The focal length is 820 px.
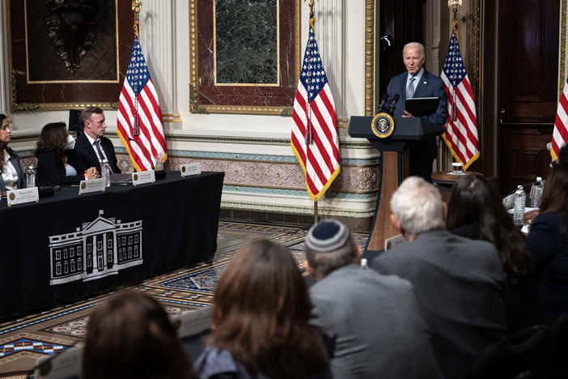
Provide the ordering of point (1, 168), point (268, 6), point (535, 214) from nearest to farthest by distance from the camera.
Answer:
1. point (535, 214)
2. point (1, 168)
3. point (268, 6)

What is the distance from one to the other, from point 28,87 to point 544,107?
6.44 m

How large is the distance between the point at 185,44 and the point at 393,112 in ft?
11.5

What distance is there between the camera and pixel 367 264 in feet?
12.7

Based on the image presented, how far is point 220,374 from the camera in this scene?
1.98m

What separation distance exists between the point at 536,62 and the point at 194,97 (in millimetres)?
4327

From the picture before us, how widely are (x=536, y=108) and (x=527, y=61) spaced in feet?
2.00

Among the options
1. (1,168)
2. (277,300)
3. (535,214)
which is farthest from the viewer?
(1,168)

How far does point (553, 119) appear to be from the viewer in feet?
33.4

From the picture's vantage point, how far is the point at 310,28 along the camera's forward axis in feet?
27.9

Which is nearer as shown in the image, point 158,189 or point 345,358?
point 345,358

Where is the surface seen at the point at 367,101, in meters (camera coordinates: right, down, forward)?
(0.87, -0.91, 8.53)

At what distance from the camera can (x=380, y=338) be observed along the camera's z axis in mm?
2377

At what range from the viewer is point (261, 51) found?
361 inches

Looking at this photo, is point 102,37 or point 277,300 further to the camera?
point 102,37

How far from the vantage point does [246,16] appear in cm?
922

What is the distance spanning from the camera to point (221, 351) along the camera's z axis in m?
2.02

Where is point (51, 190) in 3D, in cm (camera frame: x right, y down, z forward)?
(-167, 1, 589)

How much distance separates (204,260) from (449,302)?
4.63 metres

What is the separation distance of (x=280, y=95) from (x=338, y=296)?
22.6ft

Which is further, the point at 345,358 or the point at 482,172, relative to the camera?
the point at 482,172

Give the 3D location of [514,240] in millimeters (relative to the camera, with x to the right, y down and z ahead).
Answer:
(903, 198, 3215)

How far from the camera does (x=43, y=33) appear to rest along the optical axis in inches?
401
